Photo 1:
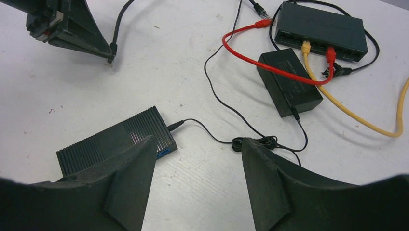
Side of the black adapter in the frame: right.
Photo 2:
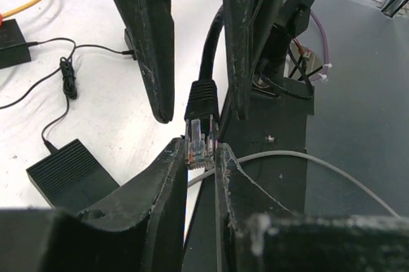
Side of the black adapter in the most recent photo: left.
